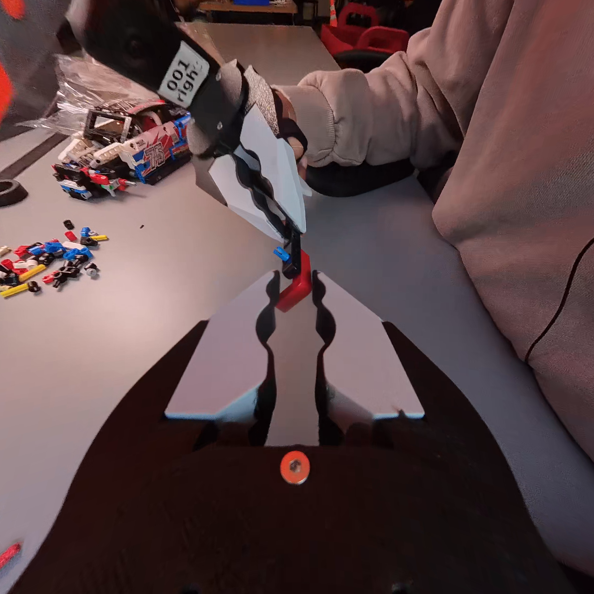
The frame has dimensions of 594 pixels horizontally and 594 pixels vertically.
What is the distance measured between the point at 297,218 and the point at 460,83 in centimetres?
26.2

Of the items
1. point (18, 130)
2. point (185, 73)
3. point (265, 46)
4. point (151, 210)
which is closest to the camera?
point (185, 73)

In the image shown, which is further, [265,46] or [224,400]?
[265,46]

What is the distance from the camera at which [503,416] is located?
173 millimetres

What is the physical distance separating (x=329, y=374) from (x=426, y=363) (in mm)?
31

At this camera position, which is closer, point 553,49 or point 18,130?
point 553,49

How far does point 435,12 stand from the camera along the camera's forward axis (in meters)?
0.89

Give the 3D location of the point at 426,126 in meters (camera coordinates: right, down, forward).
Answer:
(0.165, -0.217, 0.318)

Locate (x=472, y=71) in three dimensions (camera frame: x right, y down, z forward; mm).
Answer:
(177, -227, 252)

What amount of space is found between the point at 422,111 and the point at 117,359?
1.393ft

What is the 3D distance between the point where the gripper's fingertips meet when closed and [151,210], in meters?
0.26

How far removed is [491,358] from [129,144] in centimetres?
46.2

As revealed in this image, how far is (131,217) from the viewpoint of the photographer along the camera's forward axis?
30.2 centimetres

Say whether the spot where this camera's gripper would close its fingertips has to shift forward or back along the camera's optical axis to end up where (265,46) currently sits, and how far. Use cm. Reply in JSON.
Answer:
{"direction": "forward", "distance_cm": 74.2}

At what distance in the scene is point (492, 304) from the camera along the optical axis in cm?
21.4

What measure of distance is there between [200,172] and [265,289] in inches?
6.32

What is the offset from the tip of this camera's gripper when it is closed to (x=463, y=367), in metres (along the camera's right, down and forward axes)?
(0.130, 0.069, 0.042)

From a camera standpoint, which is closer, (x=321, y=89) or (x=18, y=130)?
(x=321, y=89)

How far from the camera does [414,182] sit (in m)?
0.37

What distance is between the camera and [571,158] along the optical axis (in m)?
0.15

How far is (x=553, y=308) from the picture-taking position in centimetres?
16.6

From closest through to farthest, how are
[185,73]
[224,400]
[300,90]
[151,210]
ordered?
[224,400] → [185,73] → [300,90] → [151,210]

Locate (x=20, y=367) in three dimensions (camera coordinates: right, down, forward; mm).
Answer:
(-206, 53, 185)

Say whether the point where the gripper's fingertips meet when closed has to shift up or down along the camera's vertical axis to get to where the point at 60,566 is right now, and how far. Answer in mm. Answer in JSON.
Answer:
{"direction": "down", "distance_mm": 59}

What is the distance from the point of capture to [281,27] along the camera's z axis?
1182 millimetres

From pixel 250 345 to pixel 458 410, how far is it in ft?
0.20

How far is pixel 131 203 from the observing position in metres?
0.32
